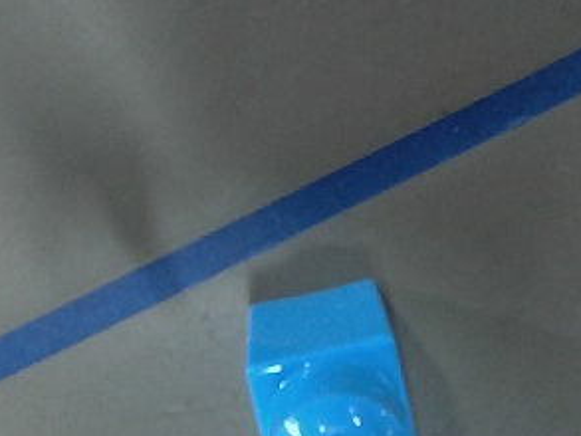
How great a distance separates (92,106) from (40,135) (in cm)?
1.4

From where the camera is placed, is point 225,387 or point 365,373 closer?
point 365,373

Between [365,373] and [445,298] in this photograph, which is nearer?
[365,373]

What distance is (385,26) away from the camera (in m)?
0.205

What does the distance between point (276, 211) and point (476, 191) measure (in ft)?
0.155

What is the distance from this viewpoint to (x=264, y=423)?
18.5 cm

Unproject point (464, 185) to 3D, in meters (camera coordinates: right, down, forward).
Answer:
(0.041, -0.008, 0.215)

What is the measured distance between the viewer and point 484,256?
8.63 inches

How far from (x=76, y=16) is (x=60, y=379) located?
86mm

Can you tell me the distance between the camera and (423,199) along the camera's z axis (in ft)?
0.707

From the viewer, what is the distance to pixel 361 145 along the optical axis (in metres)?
0.212

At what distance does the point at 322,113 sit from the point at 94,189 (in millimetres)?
55

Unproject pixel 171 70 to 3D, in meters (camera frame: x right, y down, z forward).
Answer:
(-0.027, -0.033, 0.208)

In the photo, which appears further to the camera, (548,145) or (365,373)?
(548,145)

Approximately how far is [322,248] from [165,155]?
0.043m

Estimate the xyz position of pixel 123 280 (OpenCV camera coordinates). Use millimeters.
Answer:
(-39, 14, 220)

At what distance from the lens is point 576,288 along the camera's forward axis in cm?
22.1

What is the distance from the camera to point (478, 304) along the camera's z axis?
0.729ft

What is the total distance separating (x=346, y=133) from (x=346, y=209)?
0.018 meters

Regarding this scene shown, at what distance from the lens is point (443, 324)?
22.4 cm

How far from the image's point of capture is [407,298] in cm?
22.2
